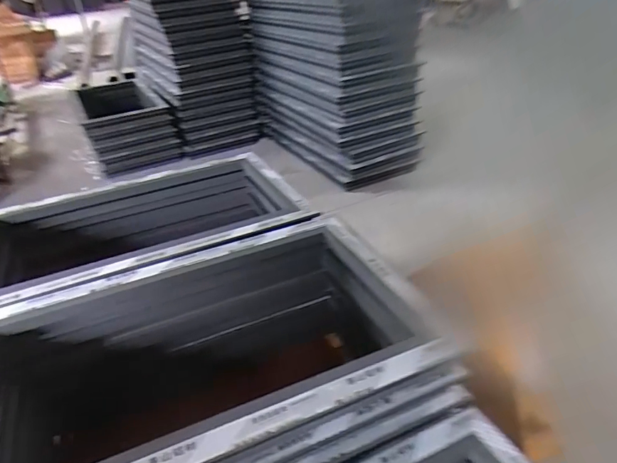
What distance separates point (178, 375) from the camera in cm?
113.0

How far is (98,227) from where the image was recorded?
1.475 meters

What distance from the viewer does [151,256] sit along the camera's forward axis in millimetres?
1063

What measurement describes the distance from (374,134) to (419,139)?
1.012ft

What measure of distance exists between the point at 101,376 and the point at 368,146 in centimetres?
175.5

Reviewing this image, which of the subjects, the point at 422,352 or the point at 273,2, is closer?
the point at 422,352

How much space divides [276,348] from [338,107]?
1.376 m

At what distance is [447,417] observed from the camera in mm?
874

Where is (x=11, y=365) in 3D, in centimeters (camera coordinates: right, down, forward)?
(-69.4, 31.4, 94.0)

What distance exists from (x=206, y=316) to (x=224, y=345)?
0.343ft

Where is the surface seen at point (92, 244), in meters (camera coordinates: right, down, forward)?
(-0.785, 0.048, 1.493)

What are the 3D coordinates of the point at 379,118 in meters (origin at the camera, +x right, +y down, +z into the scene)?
(0.369, -0.594, 2.303)

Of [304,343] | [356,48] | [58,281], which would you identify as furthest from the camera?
[356,48]

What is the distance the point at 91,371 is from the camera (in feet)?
3.447

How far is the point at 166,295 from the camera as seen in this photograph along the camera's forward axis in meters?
1.044

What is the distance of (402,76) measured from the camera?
2.294m

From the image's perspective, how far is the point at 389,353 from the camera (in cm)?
80.3

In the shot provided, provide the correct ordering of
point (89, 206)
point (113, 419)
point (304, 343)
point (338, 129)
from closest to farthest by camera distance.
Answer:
point (113, 419)
point (304, 343)
point (89, 206)
point (338, 129)

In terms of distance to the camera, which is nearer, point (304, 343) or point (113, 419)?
point (113, 419)

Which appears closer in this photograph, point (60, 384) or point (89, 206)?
point (60, 384)

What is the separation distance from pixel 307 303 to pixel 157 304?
17.36 inches

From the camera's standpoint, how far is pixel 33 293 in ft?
3.195

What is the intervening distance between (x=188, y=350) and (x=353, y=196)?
156.6 centimetres
